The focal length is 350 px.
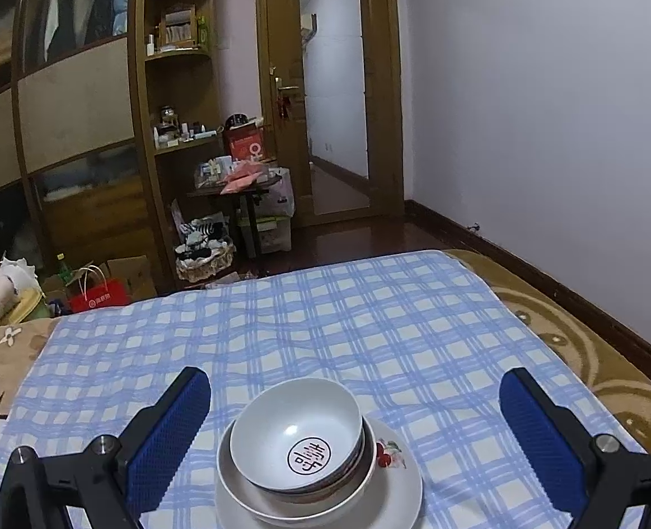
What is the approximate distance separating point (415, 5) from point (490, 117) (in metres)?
1.037

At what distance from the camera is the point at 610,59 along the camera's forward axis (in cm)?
69.3

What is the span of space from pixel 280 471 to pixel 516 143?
152.7cm

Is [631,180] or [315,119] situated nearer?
[631,180]

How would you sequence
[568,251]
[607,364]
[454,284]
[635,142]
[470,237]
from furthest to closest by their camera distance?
[470,237], [568,251], [635,142], [454,284], [607,364]

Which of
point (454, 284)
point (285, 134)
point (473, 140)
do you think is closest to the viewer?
point (454, 284)

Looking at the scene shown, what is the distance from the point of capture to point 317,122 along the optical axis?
211.4cm

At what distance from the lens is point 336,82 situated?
2.019 metres

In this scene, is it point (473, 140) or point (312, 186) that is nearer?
point (473, 140)

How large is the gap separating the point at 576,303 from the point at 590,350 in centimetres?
91.2

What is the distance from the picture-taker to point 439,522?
23.1 centimetres

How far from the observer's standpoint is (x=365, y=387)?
39.3 centimetres

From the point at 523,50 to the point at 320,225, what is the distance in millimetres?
1660

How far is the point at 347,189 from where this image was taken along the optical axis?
7.703 ft

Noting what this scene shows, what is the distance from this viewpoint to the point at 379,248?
6.353ft

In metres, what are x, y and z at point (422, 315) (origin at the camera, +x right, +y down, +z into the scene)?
(0.149, 0.078, 0.513)

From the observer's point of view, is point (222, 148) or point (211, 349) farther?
point (222, 148)

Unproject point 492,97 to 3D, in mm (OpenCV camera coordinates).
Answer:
(766, -796, 1348)

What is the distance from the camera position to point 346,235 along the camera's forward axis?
216.3 centimetres

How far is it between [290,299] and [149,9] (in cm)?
158.6

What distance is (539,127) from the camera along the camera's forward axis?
1.123 m

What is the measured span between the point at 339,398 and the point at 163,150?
1.421 m

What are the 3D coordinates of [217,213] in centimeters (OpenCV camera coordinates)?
(-57.4, -26.9, 175.6)
